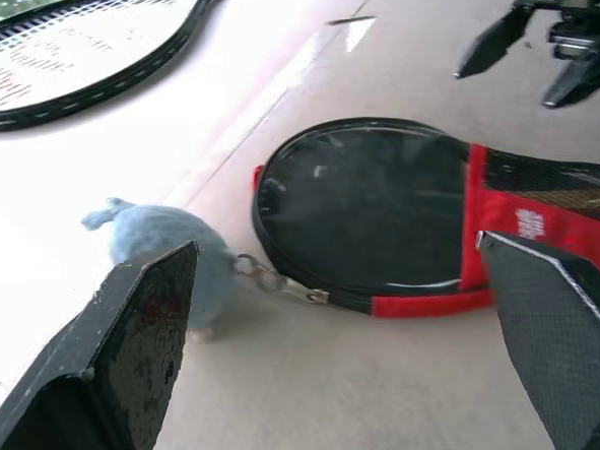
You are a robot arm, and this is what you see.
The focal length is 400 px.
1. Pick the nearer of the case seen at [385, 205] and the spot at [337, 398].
The spot at [337, 398]
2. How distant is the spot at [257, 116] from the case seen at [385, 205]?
15.6 centimetres
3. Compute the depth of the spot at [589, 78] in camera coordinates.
23.6 centimetres
